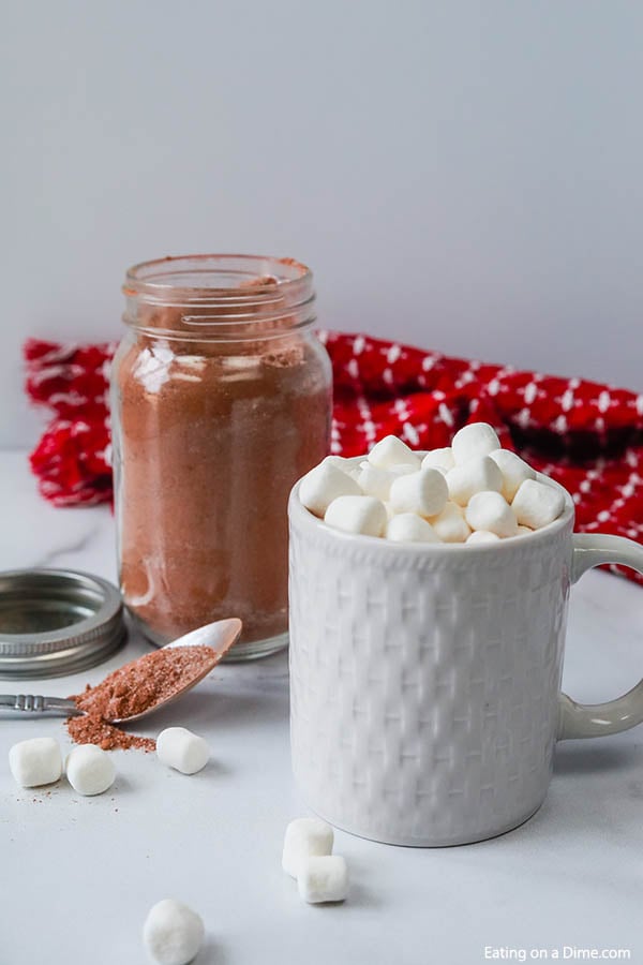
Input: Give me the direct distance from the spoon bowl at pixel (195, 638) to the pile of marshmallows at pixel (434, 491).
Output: 0.153 m
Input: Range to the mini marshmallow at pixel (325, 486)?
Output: 0.564 m
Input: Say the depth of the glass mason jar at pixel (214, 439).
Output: 0.664 m
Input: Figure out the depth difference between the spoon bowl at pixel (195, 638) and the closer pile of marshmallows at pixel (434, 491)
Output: 0.118 m
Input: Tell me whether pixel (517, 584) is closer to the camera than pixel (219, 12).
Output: yes
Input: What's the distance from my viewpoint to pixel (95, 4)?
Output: 0.877 m
